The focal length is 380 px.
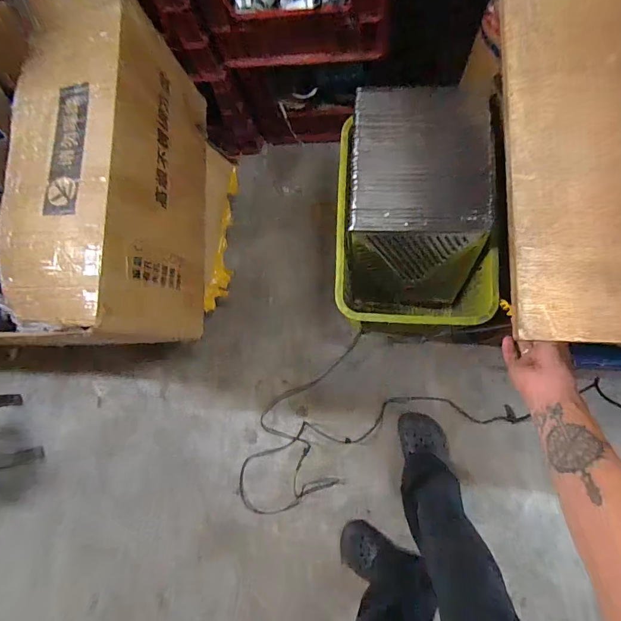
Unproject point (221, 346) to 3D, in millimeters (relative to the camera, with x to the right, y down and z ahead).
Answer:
(-296, 120, 1308)

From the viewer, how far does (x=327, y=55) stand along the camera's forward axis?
0.974 meters

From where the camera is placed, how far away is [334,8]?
84.5 centimetres

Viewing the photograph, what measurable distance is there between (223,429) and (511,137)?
3.946 feet

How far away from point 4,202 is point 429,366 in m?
1.095

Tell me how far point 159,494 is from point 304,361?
688 mm

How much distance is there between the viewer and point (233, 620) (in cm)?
124.7

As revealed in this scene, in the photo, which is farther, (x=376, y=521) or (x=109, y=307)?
(x=376, y=521)

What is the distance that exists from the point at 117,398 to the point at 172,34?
1158mm

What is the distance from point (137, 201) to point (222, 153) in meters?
0.482

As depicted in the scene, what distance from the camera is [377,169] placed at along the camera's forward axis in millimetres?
849

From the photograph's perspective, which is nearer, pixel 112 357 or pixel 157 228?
pixel 157 228

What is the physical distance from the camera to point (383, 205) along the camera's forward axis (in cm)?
82.6

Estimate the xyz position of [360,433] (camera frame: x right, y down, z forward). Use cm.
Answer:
(15.8, 38.3, 119.1)

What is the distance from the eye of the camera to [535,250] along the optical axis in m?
0.369

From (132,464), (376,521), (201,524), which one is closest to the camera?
(376,521)

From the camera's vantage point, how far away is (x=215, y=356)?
1305mm

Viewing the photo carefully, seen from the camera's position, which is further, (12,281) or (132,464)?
(132,464)

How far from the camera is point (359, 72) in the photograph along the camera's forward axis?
104.8 cm

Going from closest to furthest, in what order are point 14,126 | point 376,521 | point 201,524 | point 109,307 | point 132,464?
point 109,307
point 14,126
point 376,521
point 201,524
point 132,464

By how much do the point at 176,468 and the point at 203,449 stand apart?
0.123 meters

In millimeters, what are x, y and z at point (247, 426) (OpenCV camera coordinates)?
(-203, 378, 1277)

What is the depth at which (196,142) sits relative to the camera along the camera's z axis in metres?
0.962
